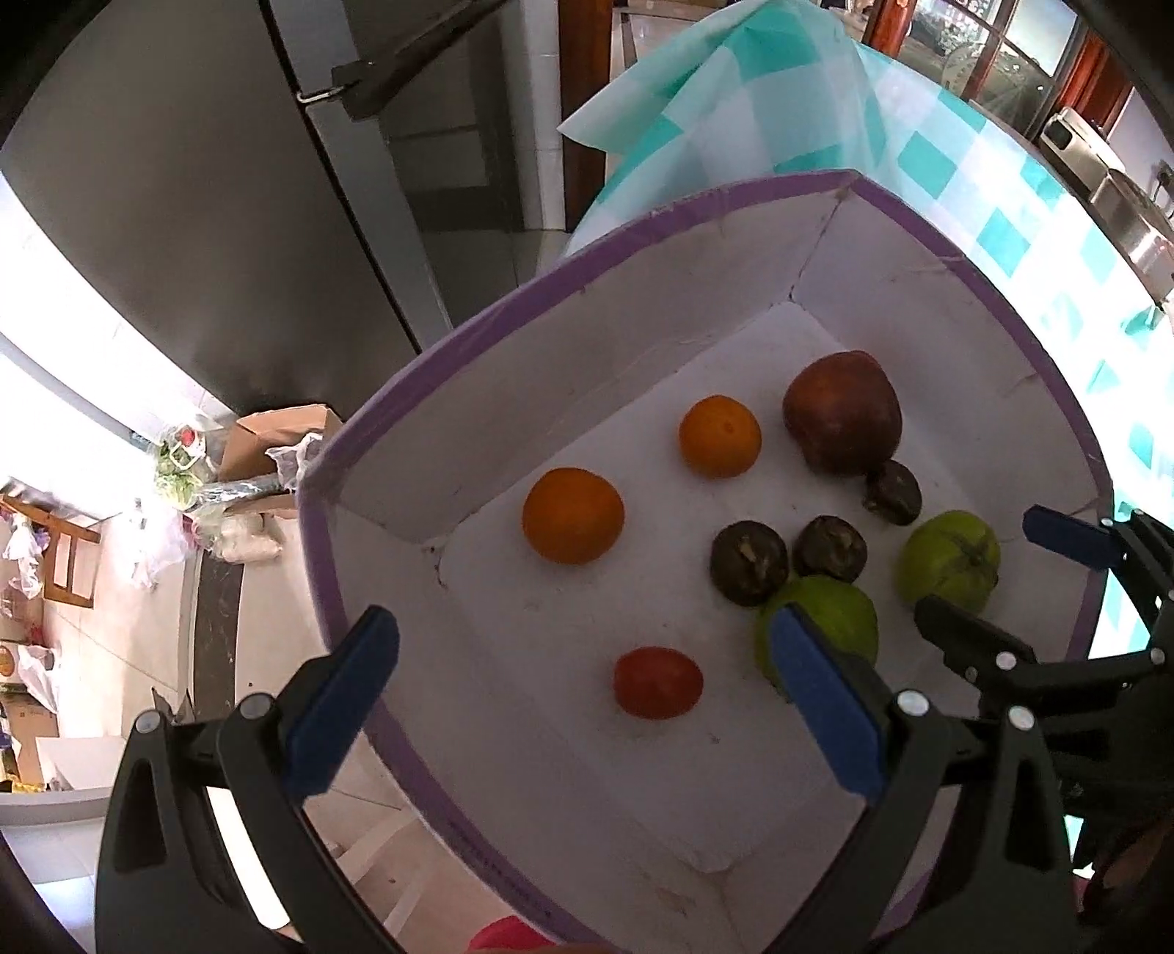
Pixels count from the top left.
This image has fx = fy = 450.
Query: Hey, how wide's the orange fruit seen at (572, 514)?
Result: 4.2 centimeters.
Query: Say how far the red tomato seen at (658, 680) is from the dark brown fruit seen at (841, 409).
Result: 15.1 centimeters.
